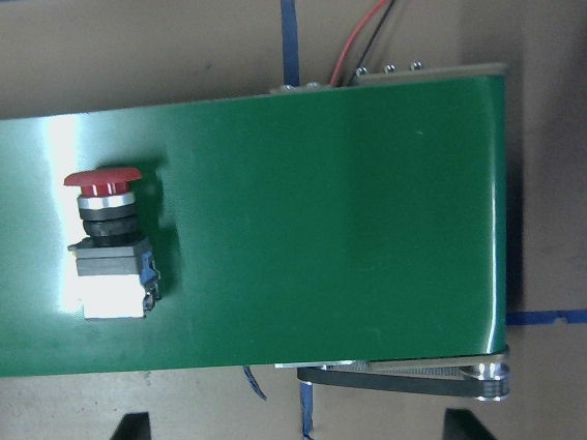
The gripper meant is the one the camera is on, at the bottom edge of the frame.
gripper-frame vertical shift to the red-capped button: Up by 8.2 centimeters
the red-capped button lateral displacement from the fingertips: Left by 8.8 centimeters
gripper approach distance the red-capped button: 9.3 centimeters
